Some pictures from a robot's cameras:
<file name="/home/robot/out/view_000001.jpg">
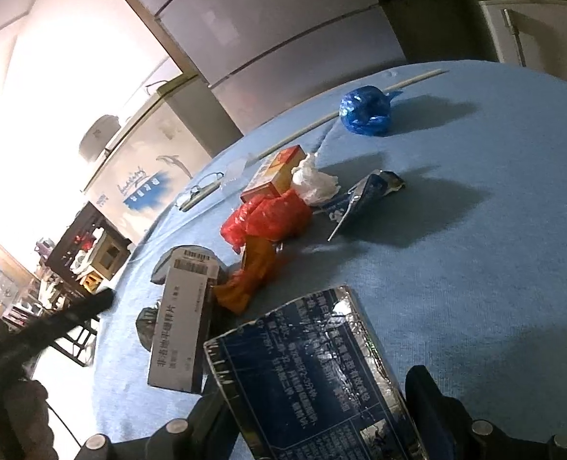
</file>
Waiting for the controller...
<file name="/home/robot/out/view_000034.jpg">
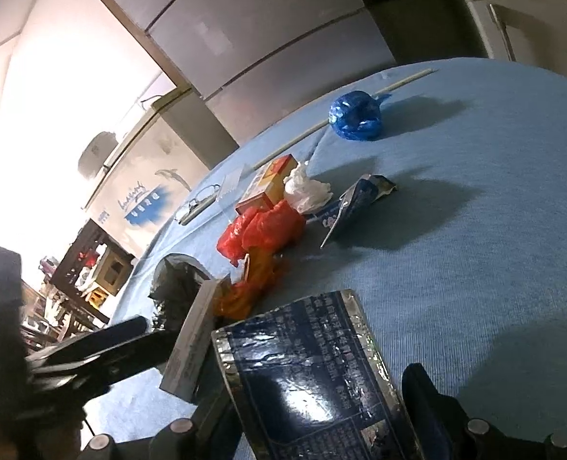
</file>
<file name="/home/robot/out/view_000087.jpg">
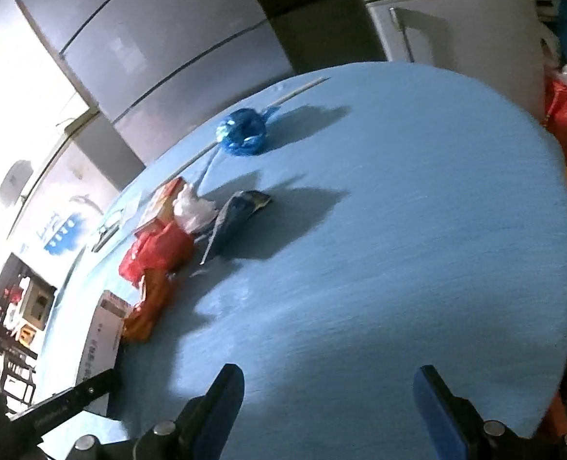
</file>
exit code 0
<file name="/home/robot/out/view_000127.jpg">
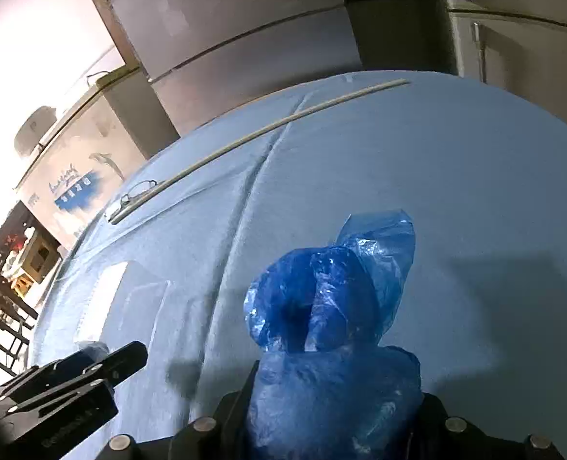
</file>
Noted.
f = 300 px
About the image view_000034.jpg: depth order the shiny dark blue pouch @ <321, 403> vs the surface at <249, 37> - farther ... The surface at <249, 37>.
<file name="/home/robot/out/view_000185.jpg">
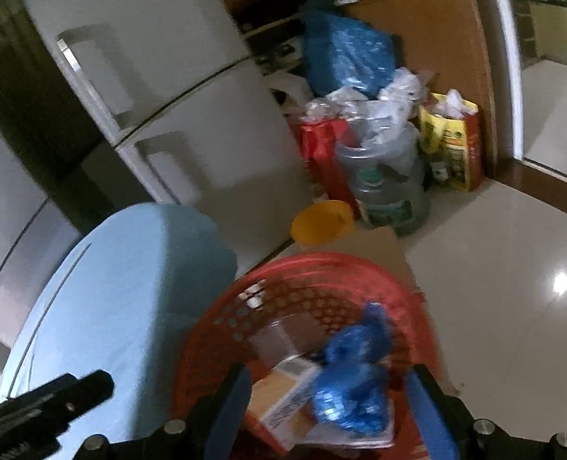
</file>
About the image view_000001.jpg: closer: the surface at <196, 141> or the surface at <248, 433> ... The surface at <248, 433>.
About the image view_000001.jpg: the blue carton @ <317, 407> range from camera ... 7.9 centimetres.
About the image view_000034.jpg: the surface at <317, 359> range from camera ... 9.0 centimetres.
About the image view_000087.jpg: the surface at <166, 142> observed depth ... 87.0 centimetres.
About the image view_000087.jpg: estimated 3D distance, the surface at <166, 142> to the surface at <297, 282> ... 83.1 centimetres.
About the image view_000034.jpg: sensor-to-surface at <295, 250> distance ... 27.7 centimetres.
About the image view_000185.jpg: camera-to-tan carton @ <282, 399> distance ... 22.8 centimetres.
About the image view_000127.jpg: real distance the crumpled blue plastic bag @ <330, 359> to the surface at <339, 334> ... 1.5 centimetres.
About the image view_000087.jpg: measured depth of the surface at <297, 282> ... 20.7 centimetres.
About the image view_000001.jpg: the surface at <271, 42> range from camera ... 70.3 centimetres.
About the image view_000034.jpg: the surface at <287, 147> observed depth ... 52.5 centimetres.
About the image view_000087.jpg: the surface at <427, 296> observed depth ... 15.2 centimetres.
